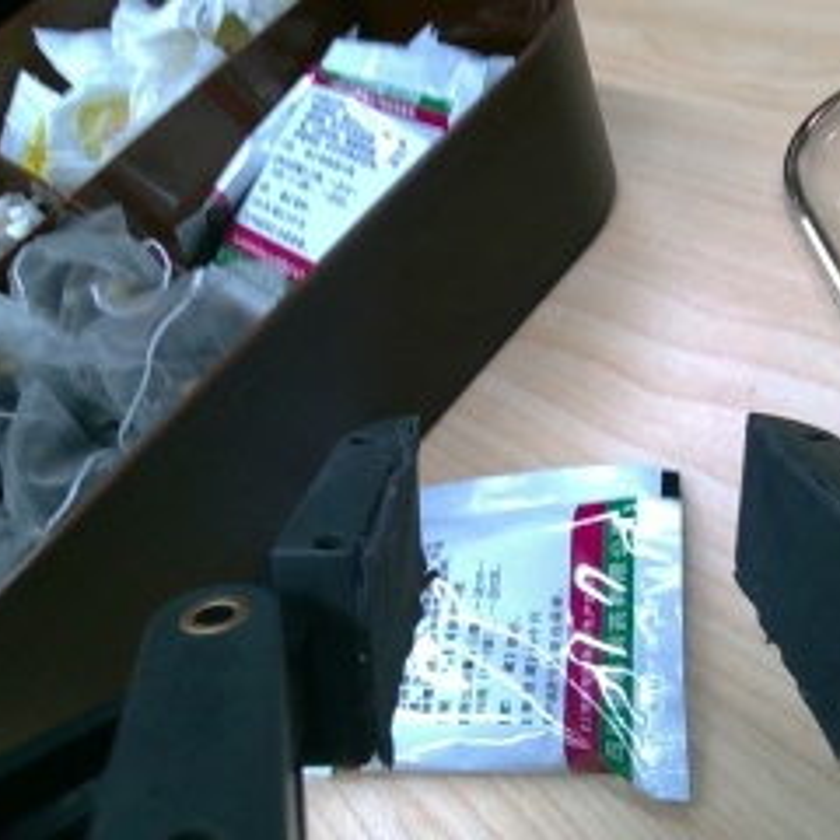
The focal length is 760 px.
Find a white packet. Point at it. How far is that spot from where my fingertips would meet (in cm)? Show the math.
Where the fingertips would meet: pixel (577, 464), depth: about 11.2 cm
White packet: pixel (547, 645), depth: about 15.6 cm
Forward = object depth - fingertip depth = 15.6 - 11.2 = 4.4 cm
Right of the fingertips: about -0.3 cm
Down from the fingertips: about 4.0 cm
Total distance = sqrt(forward^2 + right^2 + down^2) = sqrt(4.4^2 + (-0.3)^2 + 4.0^2) = 6.0 cm
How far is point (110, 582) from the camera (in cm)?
15.0
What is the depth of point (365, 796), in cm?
15.9
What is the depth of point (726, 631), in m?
0.155
